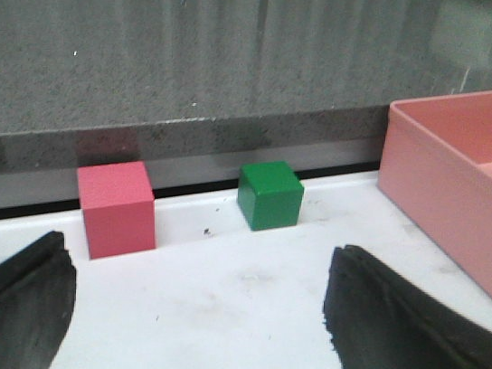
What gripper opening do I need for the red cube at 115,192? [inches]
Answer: I'd estimate 2.2 inches.
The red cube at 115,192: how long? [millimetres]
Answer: I'd put the red cube at 115,192 at 80 millimetres.
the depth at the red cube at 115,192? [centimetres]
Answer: It's 37.7 centimetres away.
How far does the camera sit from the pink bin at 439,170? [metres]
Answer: About 0.405 metres from the camera.
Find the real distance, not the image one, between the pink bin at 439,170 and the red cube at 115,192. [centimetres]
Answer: The distance is about 29.0 centimetres.
